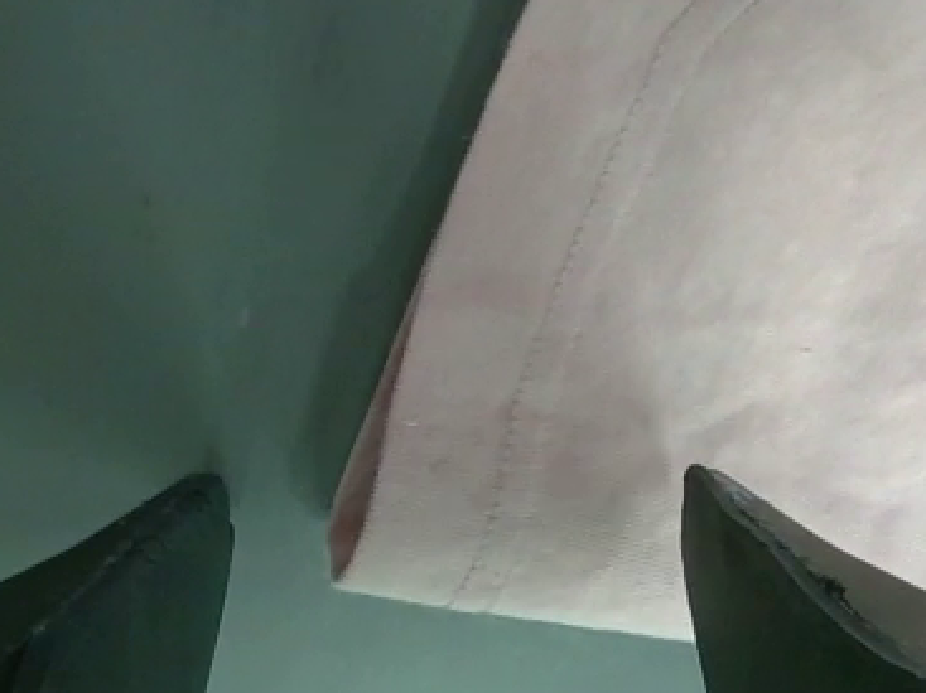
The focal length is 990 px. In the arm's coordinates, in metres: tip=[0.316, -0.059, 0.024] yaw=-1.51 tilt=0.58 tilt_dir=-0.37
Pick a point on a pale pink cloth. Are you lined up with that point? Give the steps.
Pale pink cloth: pixel (843, 210)
Spot straight below the gripper: (450, 496)
Error right in the image ≈ 0.066 m
Error up in the image ≈ 0.039 m
Image right, in the arm's axes = (cos(yaw), sin(yaw)) = (cos(-1.51), sin(-1.51)) = (0.061, -0.998)
Image up, in the arm's axes = (-sin(yaw), cos(yaw)) = (0.998, 0.061)
Move = error right × image right + error up × image up = 0.066 × (0.061, -0.998) + 0.039 × (0.998, 0.061) = (0.043, -0.063) m
Goal = tip + move = (0.316, -0.059) + (0.043, -0.063) = (0.359, -0.122) m
Length of the move = √(0.043² + (-0.063)²) = 0.076 m
Lined up (within 0.02 m)? 0.076 ≥ 0.02, so no
